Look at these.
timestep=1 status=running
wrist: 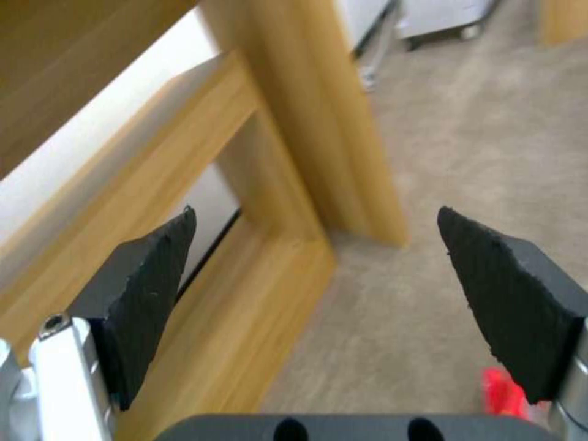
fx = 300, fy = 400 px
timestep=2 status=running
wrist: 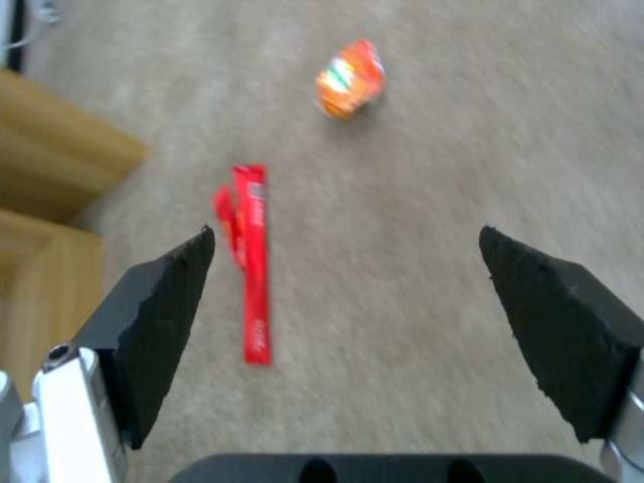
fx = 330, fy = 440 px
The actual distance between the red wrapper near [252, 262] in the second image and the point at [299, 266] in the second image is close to 7.0 cm.
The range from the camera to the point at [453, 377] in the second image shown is 35.9 cm.
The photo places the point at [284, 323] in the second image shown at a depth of 47.5 cm.
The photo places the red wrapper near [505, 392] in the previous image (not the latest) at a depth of 43.2 cm.
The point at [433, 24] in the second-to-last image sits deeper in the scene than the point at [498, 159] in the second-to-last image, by 43.8 cm.
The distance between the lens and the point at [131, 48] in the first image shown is 49.0 cm.
